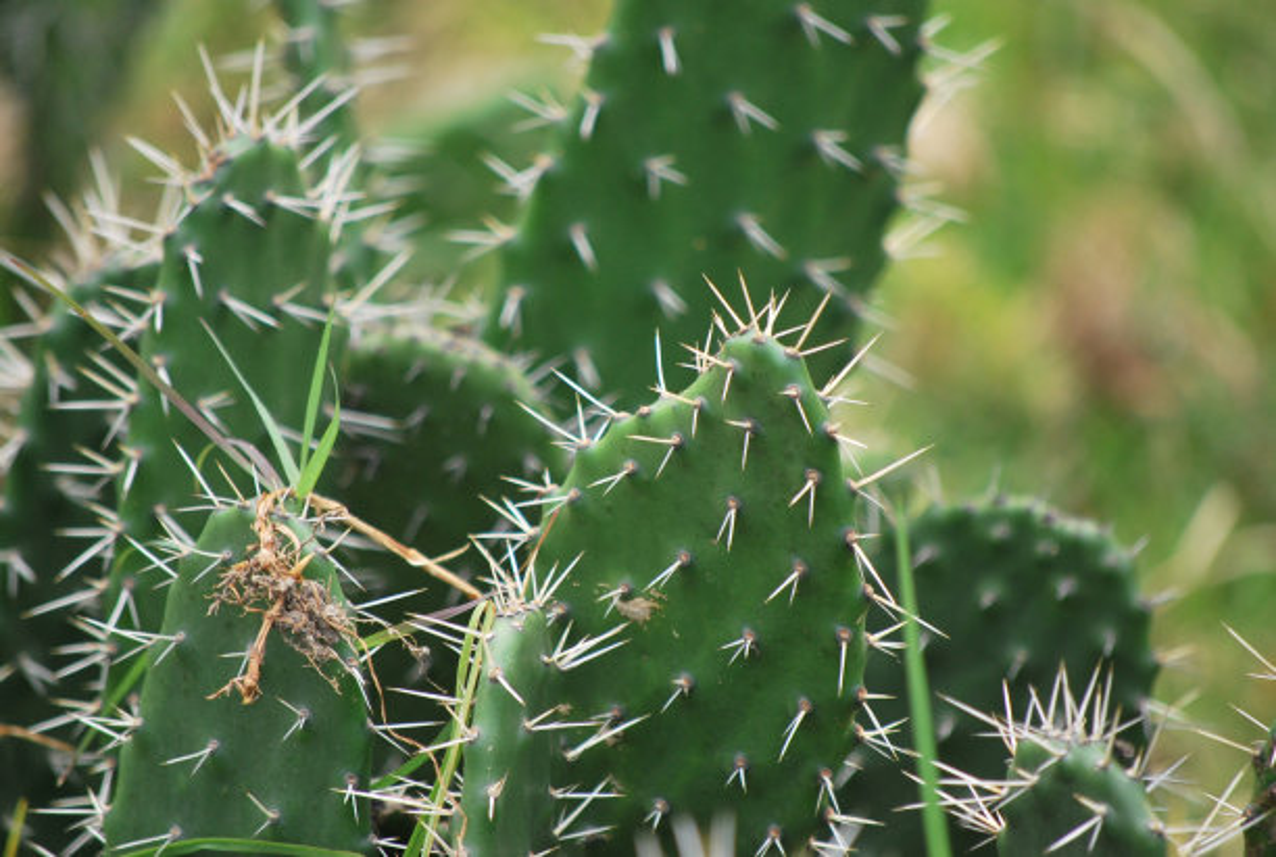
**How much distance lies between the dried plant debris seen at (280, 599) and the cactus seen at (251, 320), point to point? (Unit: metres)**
0.157

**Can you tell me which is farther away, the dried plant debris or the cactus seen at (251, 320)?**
cactus

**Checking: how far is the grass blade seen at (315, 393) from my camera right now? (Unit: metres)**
0.791

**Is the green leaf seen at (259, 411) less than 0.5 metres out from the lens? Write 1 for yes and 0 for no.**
0

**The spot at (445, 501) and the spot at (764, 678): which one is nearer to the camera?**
spot at (764, 678)

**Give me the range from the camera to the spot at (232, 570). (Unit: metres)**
0.748

